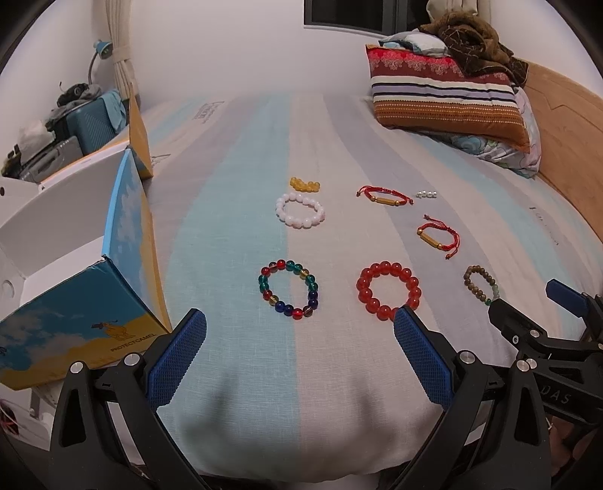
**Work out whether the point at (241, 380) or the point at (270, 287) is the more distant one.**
The point at (270, 287) is the farther one.

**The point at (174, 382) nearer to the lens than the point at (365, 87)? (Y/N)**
Y.

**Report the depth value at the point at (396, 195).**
Maybe 36.4 centimetres.

